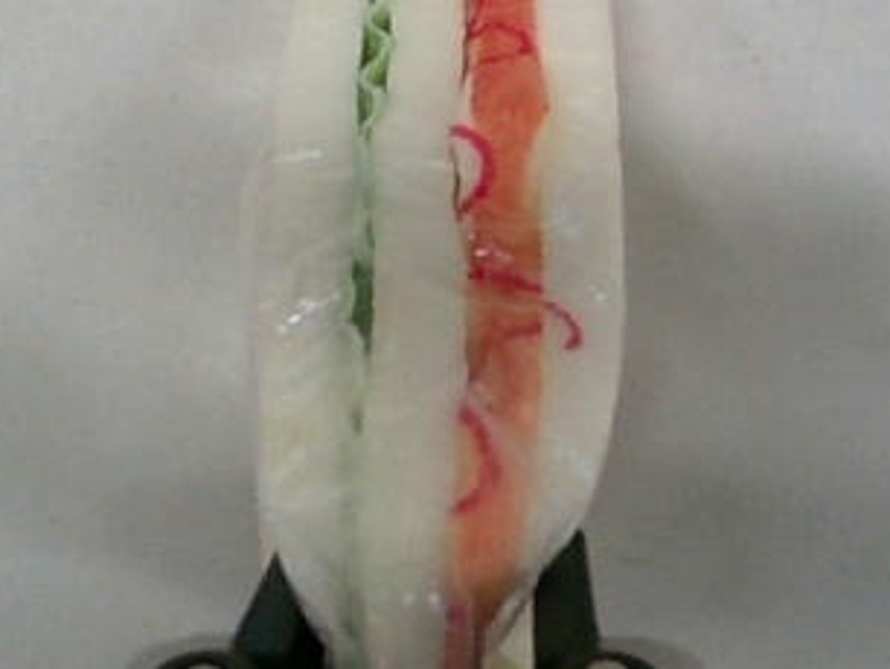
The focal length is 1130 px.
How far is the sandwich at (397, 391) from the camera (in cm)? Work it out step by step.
True size ≈ 4.4 cm
Opposite edges: (255, 397), (619, 382)
Apparent size = √((619 − 255)² + (397 − 382)²) = 364 px
Depth = focal length × true size ÷ apparent size = 1130 × 4.4 ÷ 364 = 13.7 cm
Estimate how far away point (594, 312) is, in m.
0.14
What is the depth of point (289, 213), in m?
0.14
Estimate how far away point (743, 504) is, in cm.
22.7
